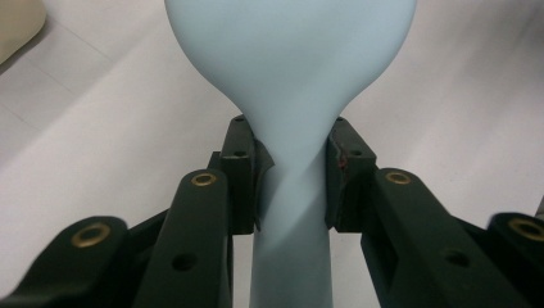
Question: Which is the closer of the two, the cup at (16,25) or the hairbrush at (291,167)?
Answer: The hairbrush is in front.

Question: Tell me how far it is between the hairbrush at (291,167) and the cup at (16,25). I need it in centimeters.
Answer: Looks like 18.9 cm.

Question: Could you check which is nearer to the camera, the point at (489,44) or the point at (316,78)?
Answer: That's the point at (316,78).

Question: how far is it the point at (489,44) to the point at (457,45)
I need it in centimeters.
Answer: I'd say 2.4 cm.

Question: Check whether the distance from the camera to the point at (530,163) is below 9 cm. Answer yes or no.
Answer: no

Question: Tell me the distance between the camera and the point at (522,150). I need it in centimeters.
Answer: 17.9 cm, roughly.

